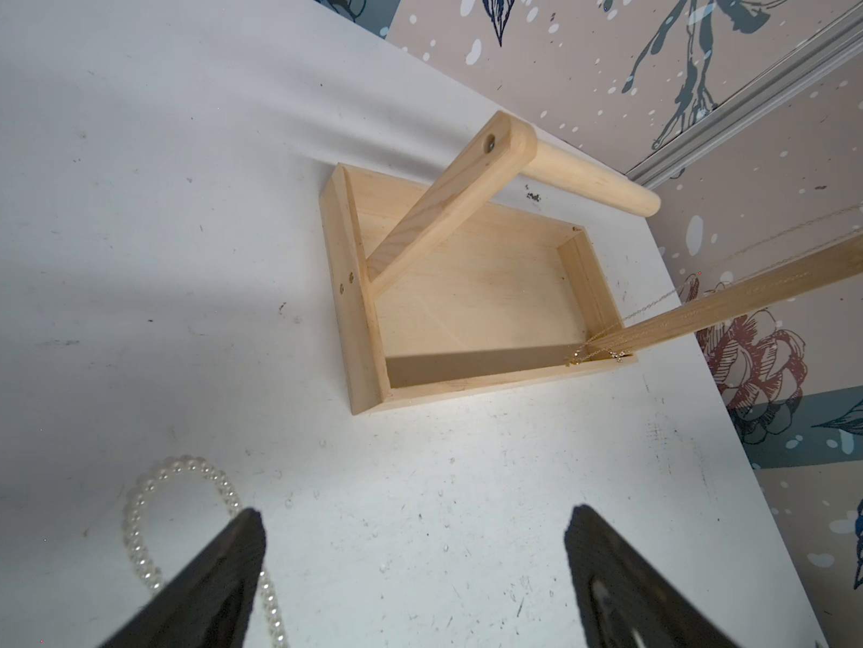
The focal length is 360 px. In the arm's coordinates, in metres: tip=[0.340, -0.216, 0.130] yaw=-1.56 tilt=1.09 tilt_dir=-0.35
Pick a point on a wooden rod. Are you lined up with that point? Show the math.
Wooden rod: at (846, 260)
Spot straight below the gripper: (283, 529)
Offset right in the picture ≈ 0.283 m
Offset up in the picture ≈ 0.142 m
Picture right, in the arm's axes = (cos(yaw), sin(yaw)) = (cos(-1.56), sin(-1.56)) = (0.011, -1.000)
Picture up, in the arm's axes = (-sin(yaw), cos(yaw)) = (1.000, 0.011)
Move = offset right * picture right + offset up * picture up = 0.283 * (0.011, -1.000) + 0.142 * (1.000, 0.011) = (0.145, -0.281) m
Goal = tip + move = (0.340, -0.216) + (0.145, -0.281) = (0.485, -0.497) m
Length of the move = sqrt(0.145^2 + (-0.281)^2) = 0.316 m
Lined up (within 0.02 m)? 0.316 >= 0.02, so no
